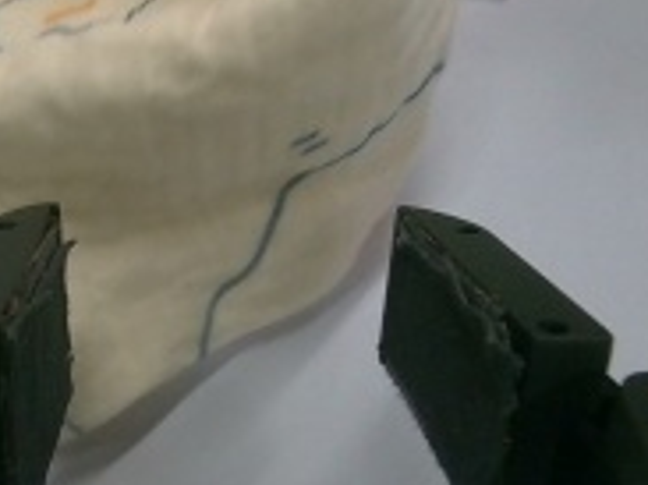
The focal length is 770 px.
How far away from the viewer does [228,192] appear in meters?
0.116

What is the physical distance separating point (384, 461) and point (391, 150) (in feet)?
0.174

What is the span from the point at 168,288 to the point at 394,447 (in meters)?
0.048

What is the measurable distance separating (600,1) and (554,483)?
170 mm

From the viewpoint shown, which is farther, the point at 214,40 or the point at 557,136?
the point at 557,136

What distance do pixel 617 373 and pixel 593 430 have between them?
7.0cm

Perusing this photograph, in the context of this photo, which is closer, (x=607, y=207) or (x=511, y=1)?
(x=607, y=207)

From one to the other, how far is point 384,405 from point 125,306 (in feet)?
0.164

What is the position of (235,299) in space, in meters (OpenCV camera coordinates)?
(-0.015, 0.009, 0.125)

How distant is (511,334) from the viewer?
0.083 meters

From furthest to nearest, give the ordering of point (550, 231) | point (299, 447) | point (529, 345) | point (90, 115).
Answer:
point (550, 231) > point (299, 447) > point (90, 115) > point (529, 345)

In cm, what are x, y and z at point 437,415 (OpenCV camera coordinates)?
(1.3, 2.1, 9.5)

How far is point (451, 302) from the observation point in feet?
0.304

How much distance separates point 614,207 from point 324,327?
0.243 feet

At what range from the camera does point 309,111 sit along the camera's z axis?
128 millimetres

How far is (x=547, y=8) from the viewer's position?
216 millimetres

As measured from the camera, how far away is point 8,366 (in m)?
0.070

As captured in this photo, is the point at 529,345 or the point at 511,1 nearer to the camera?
the point at 529,345

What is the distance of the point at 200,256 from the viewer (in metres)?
0.117

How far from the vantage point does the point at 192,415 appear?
12.6cm

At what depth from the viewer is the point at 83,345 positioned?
4.23 inches

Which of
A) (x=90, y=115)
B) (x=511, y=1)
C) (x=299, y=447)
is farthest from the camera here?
(x=511, y=1)

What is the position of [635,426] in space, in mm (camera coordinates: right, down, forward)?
(27, 17, 74)
